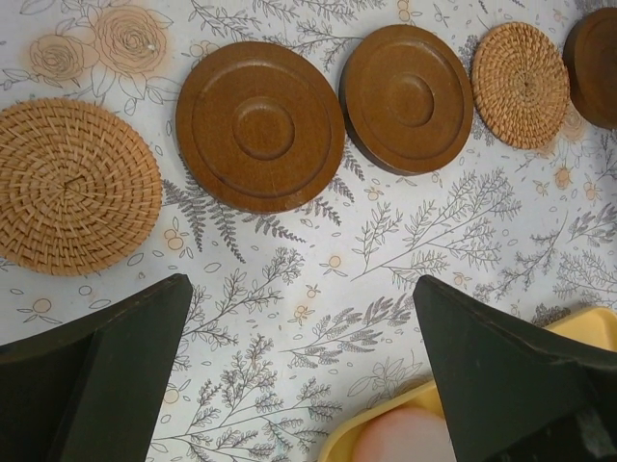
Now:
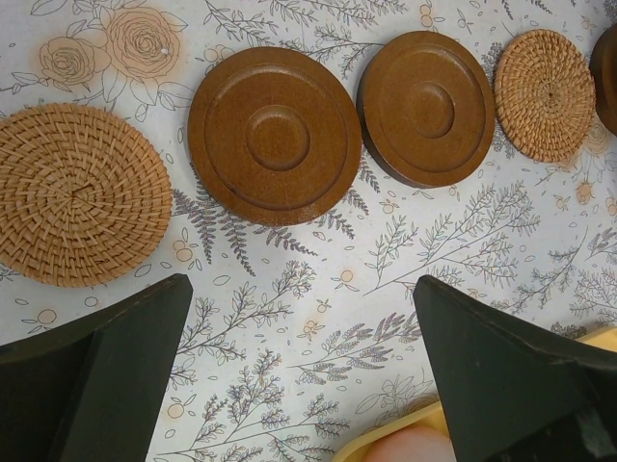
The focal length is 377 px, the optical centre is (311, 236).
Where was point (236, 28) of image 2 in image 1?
[220, 24]
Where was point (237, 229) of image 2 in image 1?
[226, 218]
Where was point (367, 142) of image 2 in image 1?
[350, 132]
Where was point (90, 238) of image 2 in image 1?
[82, 227]
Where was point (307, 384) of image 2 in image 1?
[299, 368]
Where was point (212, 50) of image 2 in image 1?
[197, 46]
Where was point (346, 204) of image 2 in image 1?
[332, 192]
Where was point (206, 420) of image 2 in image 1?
[201, 404]
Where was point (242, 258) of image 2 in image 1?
[232, 245]
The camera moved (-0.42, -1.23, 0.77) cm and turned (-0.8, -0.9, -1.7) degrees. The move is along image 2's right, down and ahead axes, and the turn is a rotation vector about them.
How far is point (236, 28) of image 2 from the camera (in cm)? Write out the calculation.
In image 1: (220, 24)
Lens distortion: small
Corrected for the turn = (220, 24) rotated by (0.8, 0.9, 1.7) degrees = (232, 15)
Shift in y = 15 − 28 = -13 px
Pixels from centre = 15 − 236 = -221 px
Depth = (focal length × move down − pixels from centre × move ahead) ÷ shift = (377 × (-1.23) − (-221) × 0.77) ÷ (-13) = (-463.71 − (-170.17)) ÷ (-13) = -293.54 ÷ (-13) = 22.6 cm
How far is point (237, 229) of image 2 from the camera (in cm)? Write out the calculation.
In image 1: (226, 218)
Lens distortion: small
Corrected for the turn = (226, 218) rotated by (0.8, 0.9, 1.7) degrees = (233, 210)
Shift in y = 210 − 229 = -19 px
Pixels from centre = 210 − 236 = -26 px
Depth = (focal length × move down − pixels from centre × move ahead) ÷ shift = (377 × (-1.23) − (-26) × 0.77) ÷ (-19) = (-463.71 − (-20.02)) ÷ (-19) = -443.69 ÷ (-19) = 23.4 cm
